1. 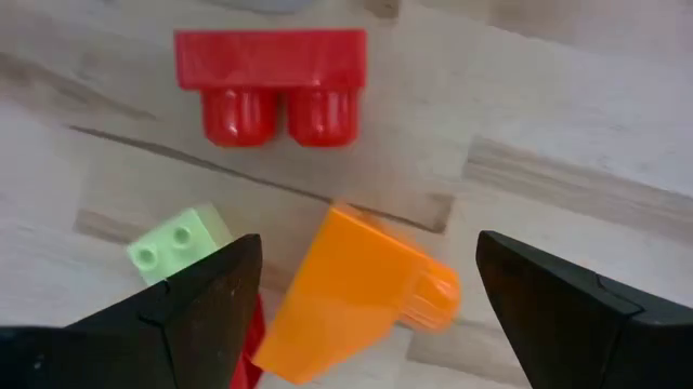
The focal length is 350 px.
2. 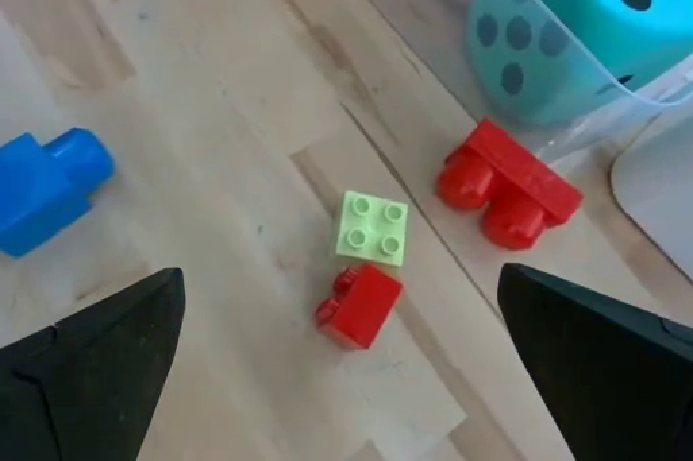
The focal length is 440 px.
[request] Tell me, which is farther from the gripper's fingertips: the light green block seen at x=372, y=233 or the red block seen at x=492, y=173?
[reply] red block
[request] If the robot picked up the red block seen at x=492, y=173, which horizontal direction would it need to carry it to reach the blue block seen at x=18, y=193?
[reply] left
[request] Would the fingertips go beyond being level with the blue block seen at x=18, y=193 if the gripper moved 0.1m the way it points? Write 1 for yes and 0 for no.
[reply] 1
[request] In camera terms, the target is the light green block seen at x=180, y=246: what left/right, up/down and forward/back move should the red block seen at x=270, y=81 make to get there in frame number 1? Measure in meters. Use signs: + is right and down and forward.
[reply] -0.037, +0.057, +0.014
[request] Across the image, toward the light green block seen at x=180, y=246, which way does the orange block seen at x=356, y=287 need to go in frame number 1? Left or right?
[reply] left
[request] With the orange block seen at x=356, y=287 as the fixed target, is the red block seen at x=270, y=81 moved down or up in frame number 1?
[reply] down
